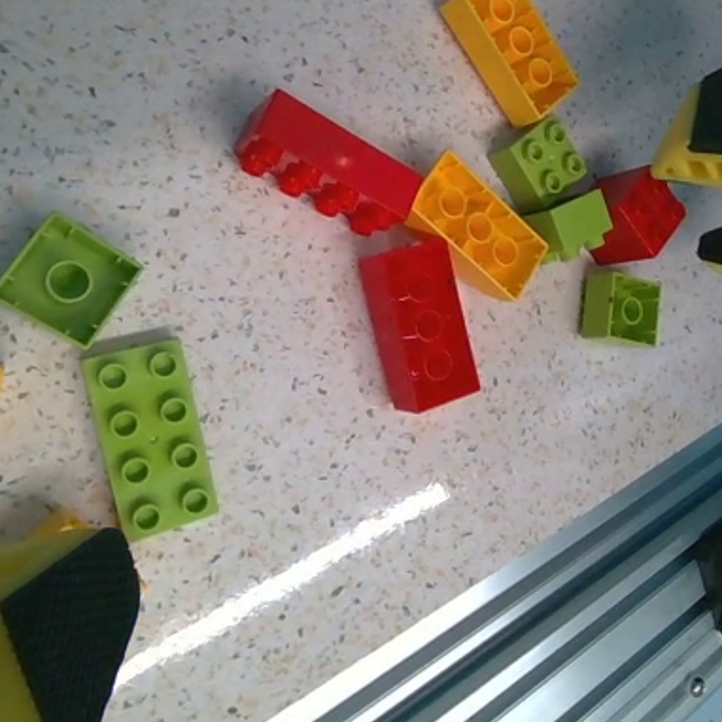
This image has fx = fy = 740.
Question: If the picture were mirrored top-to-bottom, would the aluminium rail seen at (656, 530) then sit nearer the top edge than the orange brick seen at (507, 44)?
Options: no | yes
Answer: yes

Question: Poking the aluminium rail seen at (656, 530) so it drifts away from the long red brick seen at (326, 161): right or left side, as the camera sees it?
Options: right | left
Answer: left

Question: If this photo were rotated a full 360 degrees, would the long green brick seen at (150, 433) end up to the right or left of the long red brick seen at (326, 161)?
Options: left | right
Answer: left

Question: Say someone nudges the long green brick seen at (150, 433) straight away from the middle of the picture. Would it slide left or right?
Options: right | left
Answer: left

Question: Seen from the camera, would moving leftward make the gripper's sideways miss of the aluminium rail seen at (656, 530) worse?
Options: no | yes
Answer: yes

